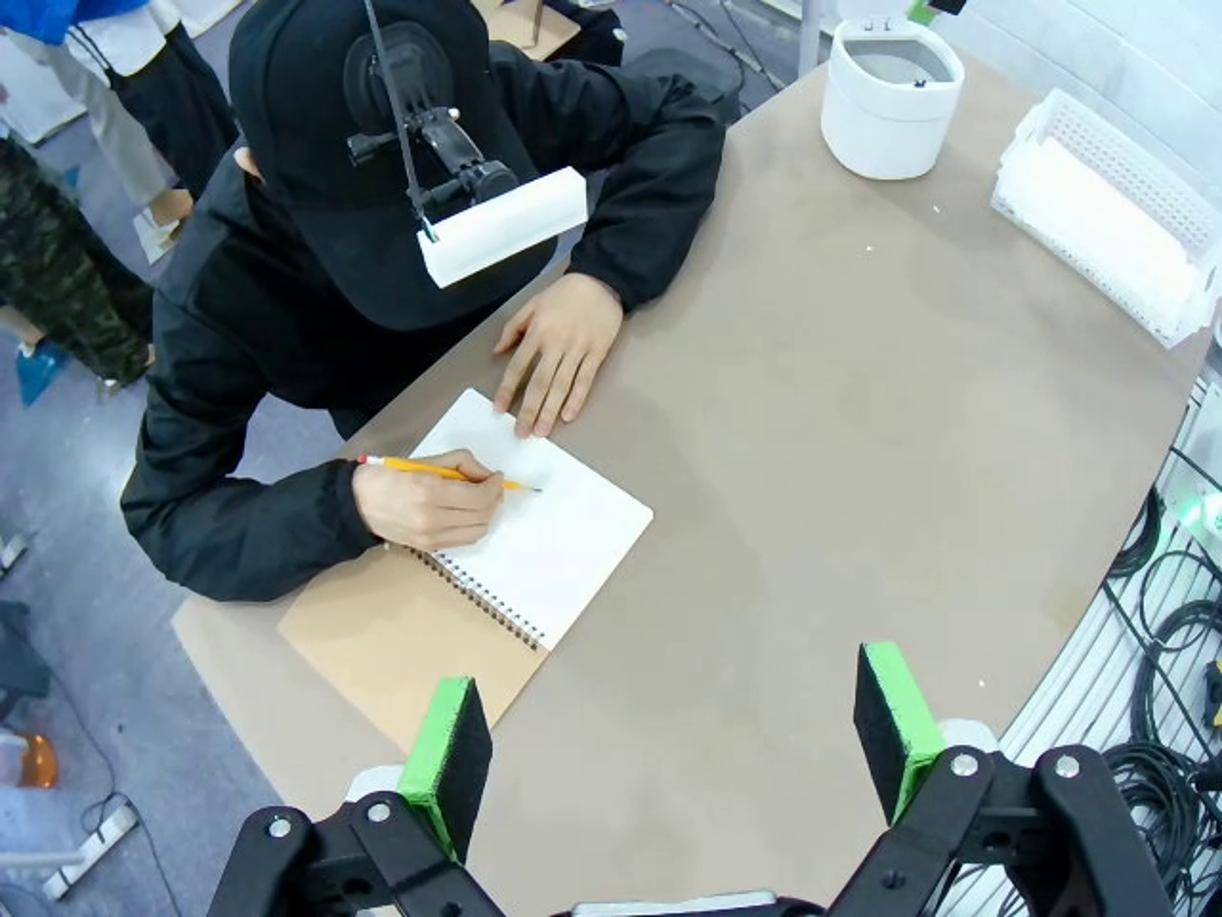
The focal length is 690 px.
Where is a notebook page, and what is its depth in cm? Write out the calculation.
Location: (554, 545)
Edges: (466, 572), (560, 449)
Size in pixels = √((560 - 466)² + (572 - 449)²) = 155 px
Real size ≈ 13.2 cm
Depth = focal length × real size / size in pixels = 690 × 13.2 / 155 = 58.8 cm
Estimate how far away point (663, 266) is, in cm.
60.9
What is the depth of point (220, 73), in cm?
242.5
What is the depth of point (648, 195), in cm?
62.1
